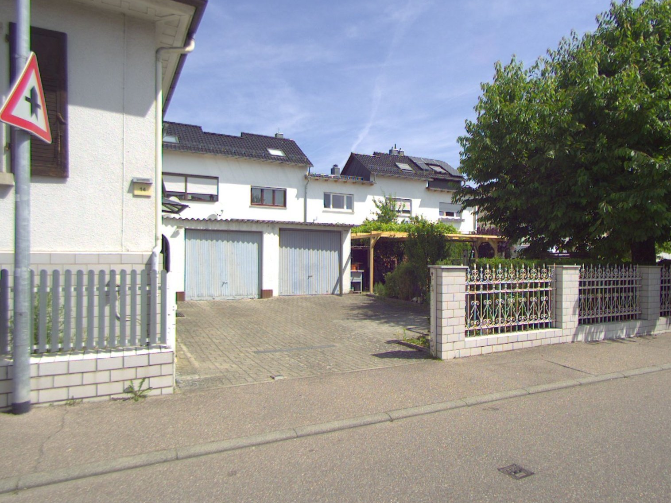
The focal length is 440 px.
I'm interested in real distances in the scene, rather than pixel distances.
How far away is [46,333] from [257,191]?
24898mm

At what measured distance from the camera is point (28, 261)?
501 centimetres

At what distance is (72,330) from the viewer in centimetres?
539

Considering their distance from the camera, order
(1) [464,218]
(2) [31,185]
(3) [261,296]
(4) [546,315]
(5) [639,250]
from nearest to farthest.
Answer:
1. (2) [31,185]
2. (4) [546,315]
3. (5) [639,250]
4. (3) [261,296]
5. (1) [464,218]

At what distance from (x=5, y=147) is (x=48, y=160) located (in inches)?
17.9

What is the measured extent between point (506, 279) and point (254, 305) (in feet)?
24.7

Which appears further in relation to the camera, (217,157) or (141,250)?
(217,157)

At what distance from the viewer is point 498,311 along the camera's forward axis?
8.01m

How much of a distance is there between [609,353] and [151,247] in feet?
23.7

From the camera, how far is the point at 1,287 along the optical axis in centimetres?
433

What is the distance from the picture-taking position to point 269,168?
29.1 meters

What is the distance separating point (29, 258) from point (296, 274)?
10.6 meters

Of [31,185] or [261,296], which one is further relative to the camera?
[261,296]

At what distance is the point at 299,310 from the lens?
38.0ft

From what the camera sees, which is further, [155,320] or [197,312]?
[197,312]

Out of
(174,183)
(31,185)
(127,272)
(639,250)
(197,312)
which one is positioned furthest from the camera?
(174,183)

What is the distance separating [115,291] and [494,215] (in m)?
11.7

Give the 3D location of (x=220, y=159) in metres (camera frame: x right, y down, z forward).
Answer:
(-7.16, -5.53, 27.72)

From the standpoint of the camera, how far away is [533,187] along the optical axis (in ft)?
33.4

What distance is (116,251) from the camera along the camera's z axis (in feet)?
18.6

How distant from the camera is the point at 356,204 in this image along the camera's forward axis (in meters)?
32.0

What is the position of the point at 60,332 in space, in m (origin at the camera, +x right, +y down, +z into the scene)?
(-3.24, 0.92, 5.24)

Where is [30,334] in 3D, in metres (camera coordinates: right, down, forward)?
(-3.36, 0.89, 4.92)
